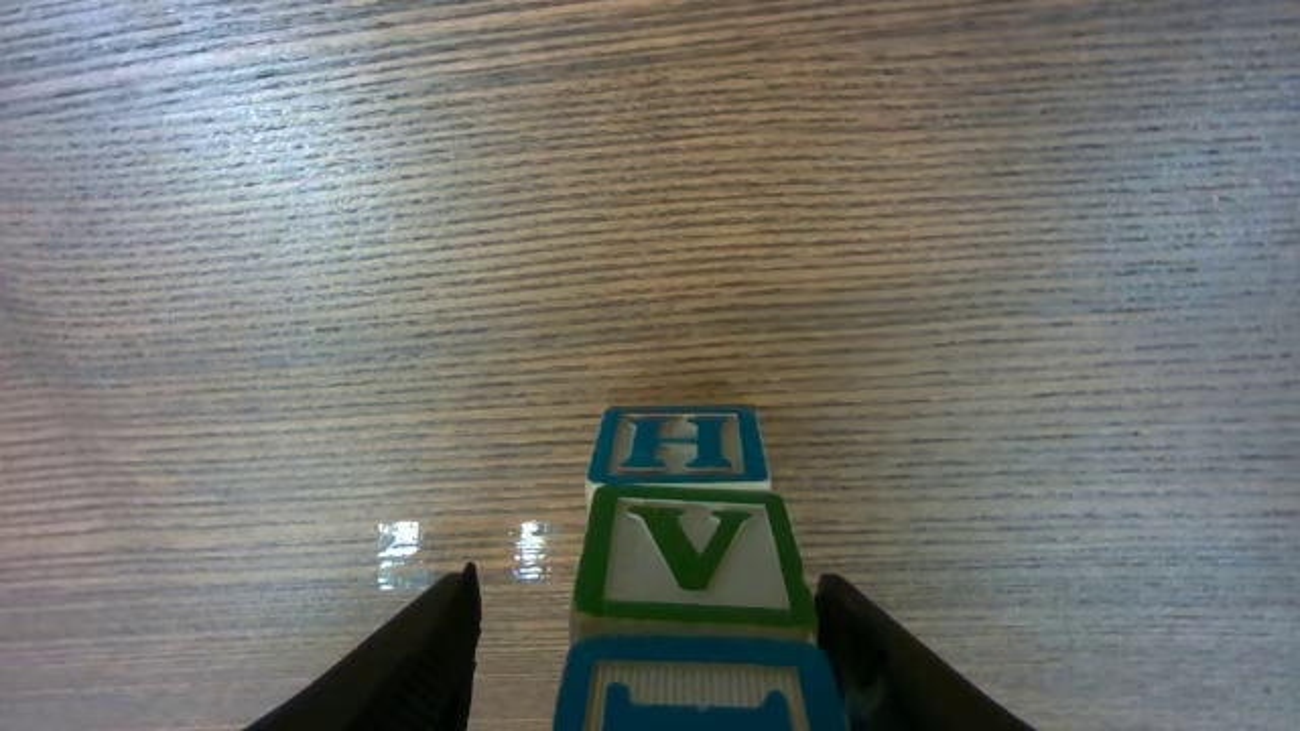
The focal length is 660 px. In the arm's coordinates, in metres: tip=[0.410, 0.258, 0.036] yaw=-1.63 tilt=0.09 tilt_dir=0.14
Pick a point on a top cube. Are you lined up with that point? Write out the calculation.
Top cube: pixel (665, 445)
Going straight down, the gripper lands at: (648, 458)
Error right in the image ≈ 0.003 m
Error up in the image ≈ 0.015 m
Image right, in the arm's axes = (cos(yaw), sin(yaw)) = (cos(-1.63), sin(-1.63)) = (-0.059, -0.998)
Image up, in the arm's axes = (-sin(yaw), cos(yaw)) = (0.998, -0.059)
Move = error right × image right + error up × image up = 0.003 × (-0.059, -0.998) + 0.015 × (0.998, -0.059) = (0.015, -0.004) m
New position = tip + move = (0.410, 0.258) + (0.015, -0.004) = (0.425, 0.254) m
Length of the move = √(0.015² + (-0.004)²) = 0.016 m
Lined up (within 0.02 m)? 0.016 < 0.02, so yes
